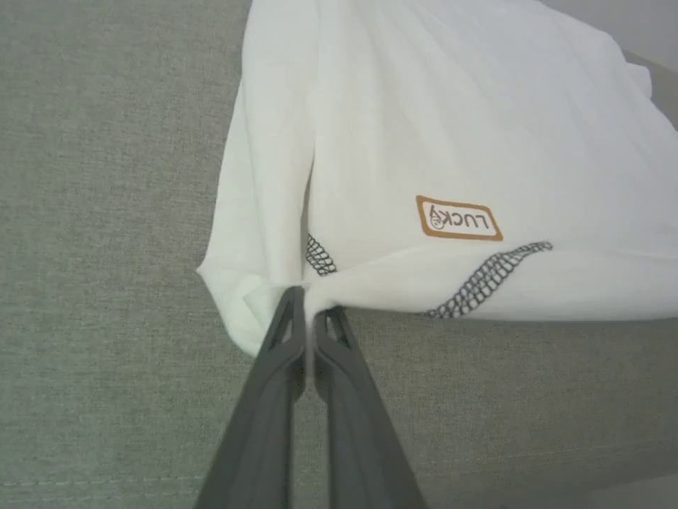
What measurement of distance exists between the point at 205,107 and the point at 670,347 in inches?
12.47

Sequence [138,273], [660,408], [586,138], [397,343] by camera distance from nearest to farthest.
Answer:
[138,273], [397,343], [660,408], [586,138]

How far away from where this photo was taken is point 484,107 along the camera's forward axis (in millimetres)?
237

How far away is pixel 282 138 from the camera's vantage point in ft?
0.543

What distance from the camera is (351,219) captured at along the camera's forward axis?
0.538 ft

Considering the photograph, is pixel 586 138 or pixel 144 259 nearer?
pixel 144 259

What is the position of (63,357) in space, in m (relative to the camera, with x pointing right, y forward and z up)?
(-0.104, 0.121, -0.039)

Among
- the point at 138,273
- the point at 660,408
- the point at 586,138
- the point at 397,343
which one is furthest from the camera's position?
the point at 586,138

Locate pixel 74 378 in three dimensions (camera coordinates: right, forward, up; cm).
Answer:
(-9.9, 12.0, -4.6)

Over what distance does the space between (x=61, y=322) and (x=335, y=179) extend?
12.9 centimetres

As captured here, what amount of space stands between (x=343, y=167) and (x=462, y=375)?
0.392ft

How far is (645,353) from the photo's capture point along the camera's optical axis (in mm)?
212

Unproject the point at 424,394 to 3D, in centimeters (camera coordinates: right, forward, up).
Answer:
(4.1, 16.4, -6.7)

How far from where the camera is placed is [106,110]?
0.163 metres

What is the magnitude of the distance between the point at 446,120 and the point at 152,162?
0.170 meters

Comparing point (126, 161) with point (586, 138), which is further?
point (586, 138)

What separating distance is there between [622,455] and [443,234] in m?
0.155

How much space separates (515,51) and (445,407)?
0.907 feet

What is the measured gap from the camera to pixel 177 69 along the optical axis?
0.183 meters

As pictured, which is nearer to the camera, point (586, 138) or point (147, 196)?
point (147, 196)

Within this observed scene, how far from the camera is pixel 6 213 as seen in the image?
5.23 inches

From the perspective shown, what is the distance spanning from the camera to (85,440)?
11.4 cm

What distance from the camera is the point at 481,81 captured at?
0.248 m
